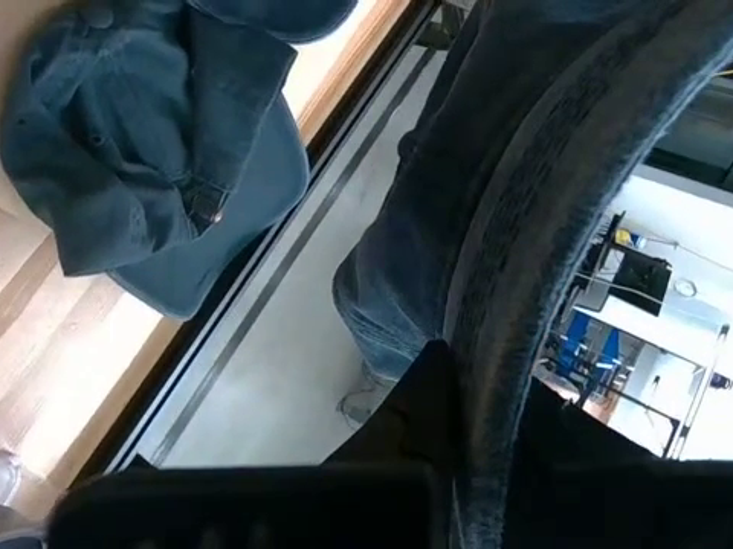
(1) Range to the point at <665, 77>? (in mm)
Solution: roughly 63 millimetres
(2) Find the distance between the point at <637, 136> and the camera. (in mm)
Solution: roughly 64 millimetres
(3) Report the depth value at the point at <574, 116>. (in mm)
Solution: roughly 74 millimetres
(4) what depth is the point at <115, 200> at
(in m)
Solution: roughly 0.280 metres
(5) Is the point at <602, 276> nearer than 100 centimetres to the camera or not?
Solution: no
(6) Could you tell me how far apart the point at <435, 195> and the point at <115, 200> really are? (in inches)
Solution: roughly 8.5 inches
